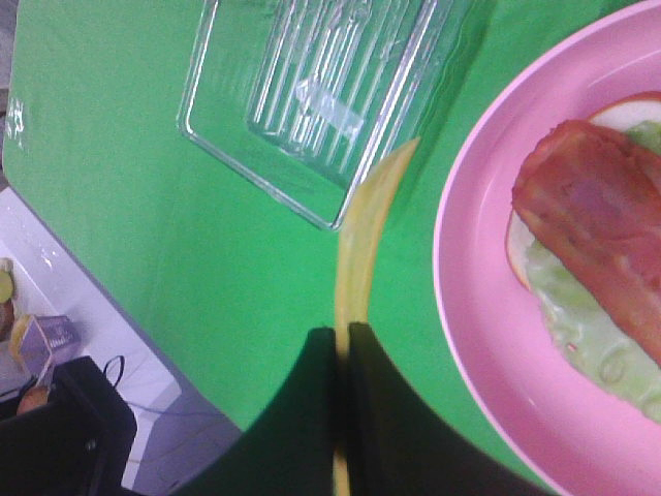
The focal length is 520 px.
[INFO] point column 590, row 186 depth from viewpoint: 0.203 m
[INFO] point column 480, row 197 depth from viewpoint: 0.245 m
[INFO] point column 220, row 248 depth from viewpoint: 0.386 m
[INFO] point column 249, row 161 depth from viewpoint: 0.356 m
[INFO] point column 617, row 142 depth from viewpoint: 0.199 m
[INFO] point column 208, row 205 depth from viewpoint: 0.389 m
